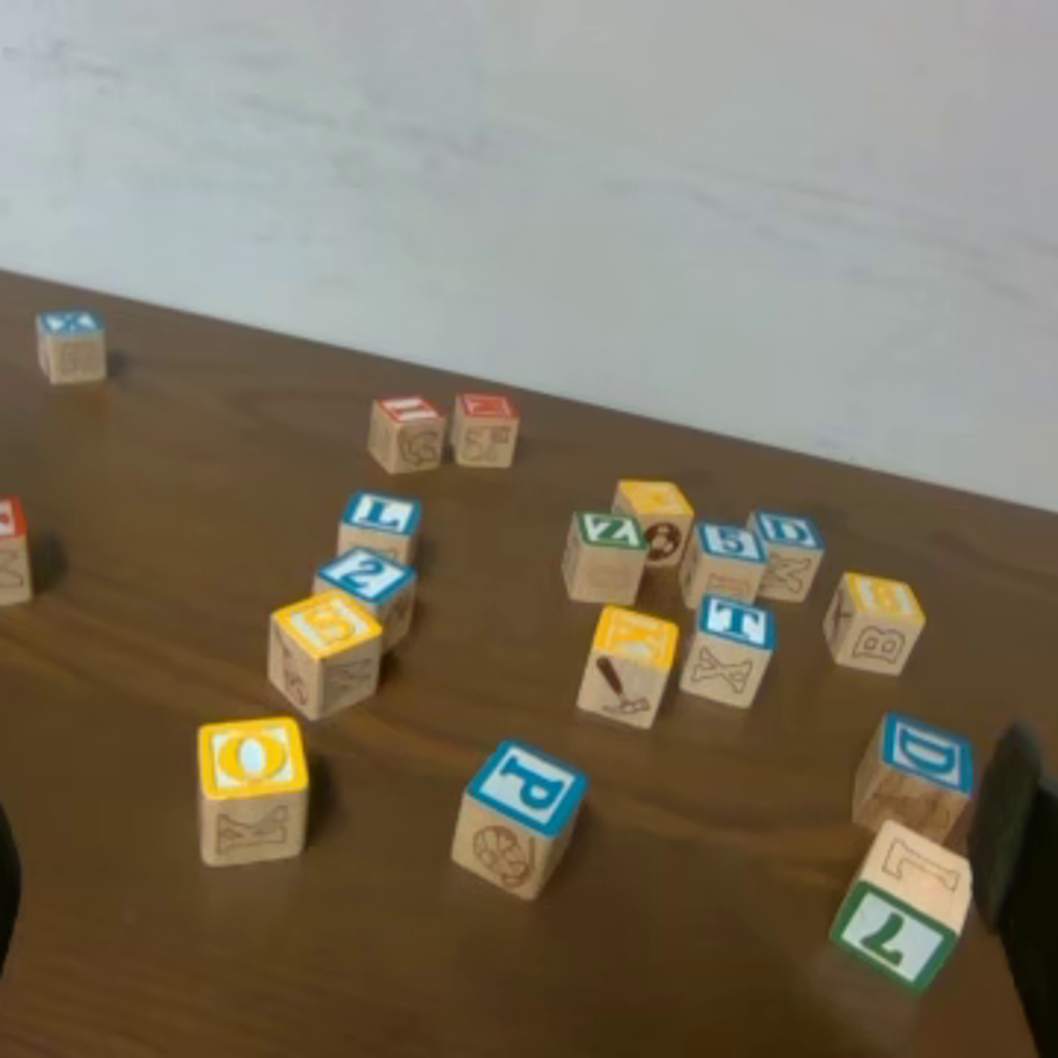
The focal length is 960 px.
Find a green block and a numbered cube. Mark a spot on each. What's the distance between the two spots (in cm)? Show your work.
Green block: at (886, 930), depth ~ 28.4 cm
Numbered cube: at (527, 792), depth ~ 28.3 cm
Offset in the image plane ~ 11.5 cm
Depth offset = 28.4 - 28.3 = 0.1 cm
Straight-line distance = sqrt(offset in the image plane**2 + depth offset**2) = sqrt(11.5**2 + 0.1**2) = 11.5 cm
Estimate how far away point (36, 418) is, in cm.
49.0
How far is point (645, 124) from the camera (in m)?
0.537
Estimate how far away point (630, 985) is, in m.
0.270
